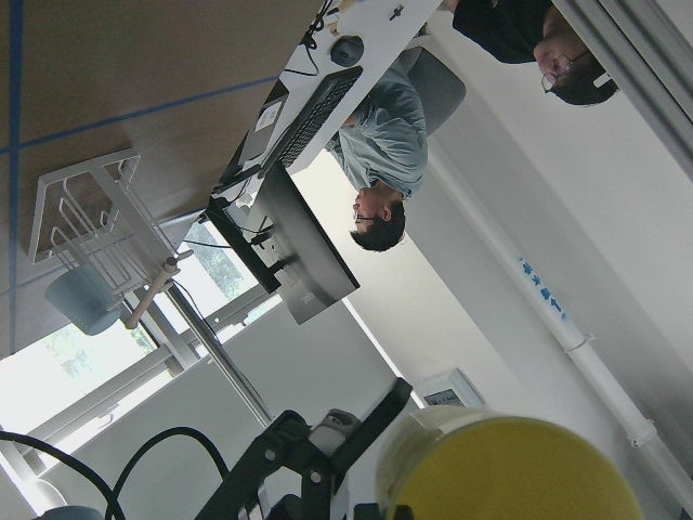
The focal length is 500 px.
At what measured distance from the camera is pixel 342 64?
44.19 inches

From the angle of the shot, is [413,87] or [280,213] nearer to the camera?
[280,213]

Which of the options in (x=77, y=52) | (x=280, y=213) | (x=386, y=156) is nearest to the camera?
(x=77, y=52)

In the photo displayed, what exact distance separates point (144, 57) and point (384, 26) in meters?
0.768

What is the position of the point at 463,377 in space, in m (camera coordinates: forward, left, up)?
(2.618, -0.608, -0.596)

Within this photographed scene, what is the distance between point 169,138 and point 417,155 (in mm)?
1209

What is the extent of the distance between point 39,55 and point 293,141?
38.78 inches

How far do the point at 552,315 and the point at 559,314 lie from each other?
1.28 inches

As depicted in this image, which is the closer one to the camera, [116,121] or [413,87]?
[116,121]

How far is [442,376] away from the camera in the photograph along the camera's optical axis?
104.86 inches

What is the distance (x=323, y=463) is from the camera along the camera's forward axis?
0.662ft

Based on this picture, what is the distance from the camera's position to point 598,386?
8.204 feet

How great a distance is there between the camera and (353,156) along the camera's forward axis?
6.480ft

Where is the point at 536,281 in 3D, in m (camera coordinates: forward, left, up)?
(2.502, -0.942, -0.091)

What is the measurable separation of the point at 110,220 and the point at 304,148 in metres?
0.873

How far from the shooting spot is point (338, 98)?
1.345 meters

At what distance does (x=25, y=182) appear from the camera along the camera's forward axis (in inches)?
23.38

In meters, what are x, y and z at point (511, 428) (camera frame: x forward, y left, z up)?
(0.211, -0.069, -0.069)

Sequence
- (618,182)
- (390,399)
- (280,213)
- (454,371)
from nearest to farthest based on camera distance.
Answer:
(390,399) → (280,213) → (618,182) → (454,371)

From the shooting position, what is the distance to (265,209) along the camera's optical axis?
3.895 ft

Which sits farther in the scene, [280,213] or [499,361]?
[499,361]

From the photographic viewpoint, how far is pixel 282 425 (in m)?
0.220

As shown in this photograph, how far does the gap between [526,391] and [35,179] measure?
2.275m
